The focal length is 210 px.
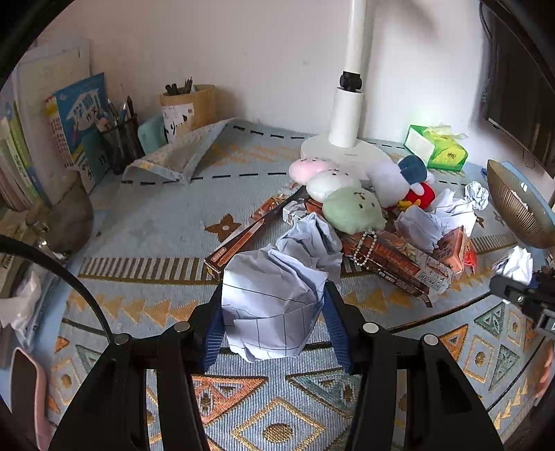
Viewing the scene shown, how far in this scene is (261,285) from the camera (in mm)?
90

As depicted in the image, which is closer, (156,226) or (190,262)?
(190,262)

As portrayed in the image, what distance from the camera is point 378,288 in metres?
0.17

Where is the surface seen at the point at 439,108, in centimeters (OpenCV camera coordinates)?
(38.3, -28.6, 32.3)

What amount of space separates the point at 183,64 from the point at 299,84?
8.52 inches

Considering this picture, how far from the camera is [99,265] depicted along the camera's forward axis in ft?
0.59

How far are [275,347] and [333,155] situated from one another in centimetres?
28.8

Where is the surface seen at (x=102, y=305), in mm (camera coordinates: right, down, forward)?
(-171, 73, 150)

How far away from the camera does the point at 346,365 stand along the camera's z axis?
0.07 m

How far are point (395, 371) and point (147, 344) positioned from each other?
0.294 ft

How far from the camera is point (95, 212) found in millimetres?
245

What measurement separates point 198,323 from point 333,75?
1.369 feet

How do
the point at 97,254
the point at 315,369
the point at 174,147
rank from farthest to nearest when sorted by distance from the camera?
the point at 174,147 > the point at 97,254 > the point at 315,369

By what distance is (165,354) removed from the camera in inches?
2.23

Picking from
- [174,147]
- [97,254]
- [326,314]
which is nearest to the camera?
[326,314]

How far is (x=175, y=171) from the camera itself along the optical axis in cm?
26.8

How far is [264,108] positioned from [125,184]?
28.2 cm

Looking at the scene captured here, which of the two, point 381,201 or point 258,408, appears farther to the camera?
point 381,201

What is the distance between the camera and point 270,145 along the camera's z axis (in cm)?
35.5

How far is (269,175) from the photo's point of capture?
291 mm

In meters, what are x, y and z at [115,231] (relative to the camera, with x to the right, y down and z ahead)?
(-0.204, 0.001, 0.217)

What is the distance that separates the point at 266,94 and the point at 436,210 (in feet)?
1.09

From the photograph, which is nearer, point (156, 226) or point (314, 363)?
point (314, 363)
